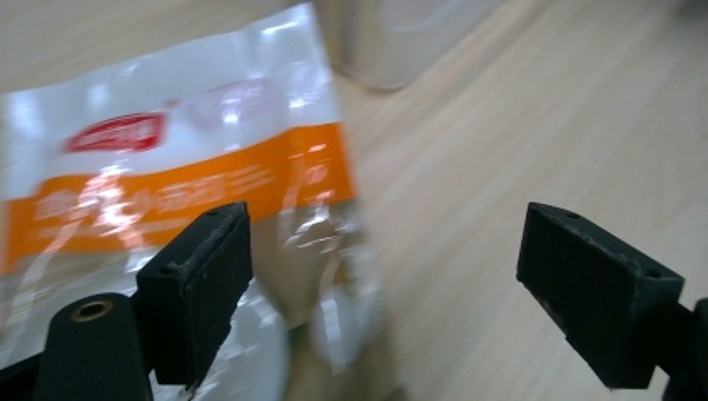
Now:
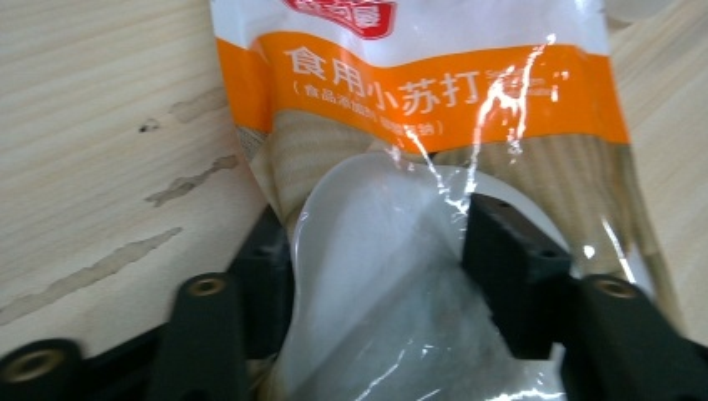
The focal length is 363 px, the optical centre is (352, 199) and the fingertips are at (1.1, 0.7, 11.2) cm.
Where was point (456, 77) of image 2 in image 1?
[206, 180]
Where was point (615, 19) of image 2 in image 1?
[386, 88]
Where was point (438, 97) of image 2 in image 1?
[188, 198]
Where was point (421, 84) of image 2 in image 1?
[177, 187]
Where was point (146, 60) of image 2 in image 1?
out of view
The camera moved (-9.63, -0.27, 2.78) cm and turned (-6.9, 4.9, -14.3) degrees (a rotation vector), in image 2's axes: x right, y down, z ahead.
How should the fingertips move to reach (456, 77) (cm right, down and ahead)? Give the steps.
In image 1: (206, 180)
Lens distortion: small
Without the rotation = (206, 180) rotated by (6.9, -4.9, 14.3) degrees = (181, 93)
Disparity in x = 181 - 456 = -275 px
Pixels from centre = 181 - 352 = -171 px
Depth = (focal length * move right - pixels from centre * move ahead) / disparity = (363 * (-9.63) - (-171) * 2.78) / (-275) = (-3495.69 - (-475.38)) / (-275) = -3020.31 / (-275) = 11.0 cm
Right of the camera = (x - centre x) * depth / focal length = (456 - 352) * 11.0 / 363 = 3.2 cm
Down from the camera = (y - centre y) * depth / focal length = (77 - 199) * 11.0 / 363 = -3.7 cm
From the fingertips = (right, down, depth) - fingertips = (3.2, -3.7, 11.0) - (1.1, 0.7, 11.2) = (2.1, -4.4, -0.2) cm
If I closed now, would that point be between the fingertips? no
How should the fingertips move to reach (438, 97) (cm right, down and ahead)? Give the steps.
In image 1: (188, 198)
Lens distortion: small
Without the rotation = (188, 198) rotated by (6.9, -4.9, 14.3) degrees = (158, 106)
Disparity in x = 158 - 438 = -280 px
Pixels from centre = 158 - 352 = -194 px
Depth = (focal length * move right - pixels from centre * move ahead) / disparity = (363 * (-9.63) - (-194) * 2.78) / (-280) = (-3495.69 - (-539.32)) / (-280) = -2956.37 / (-280) = 10.6 cm
Right of the camera = (x - centre x) * depth / focal length = (438 - 352) * 10.6 / 363 = 2.5 cm
Down from the camera = (y - centre y) * depth / focal length = (97 - 199) * 10.6 / 363 = -3.0 cm
From the fingertips = (right, down, depth) - fingertips = (2.5, -3.0, 10.6) - (1.1, 0.7, 11.2) = (1.4, -3.7, -0.6) cm
If I closed now, would that point be between the fingertips? no
